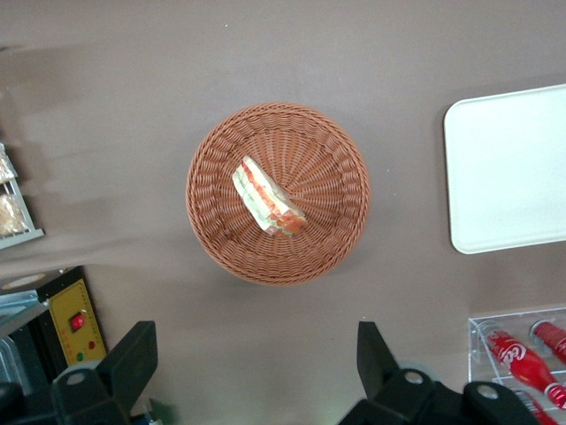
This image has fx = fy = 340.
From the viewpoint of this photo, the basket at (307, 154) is 58 centimeters away.
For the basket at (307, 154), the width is 29 centimeters.
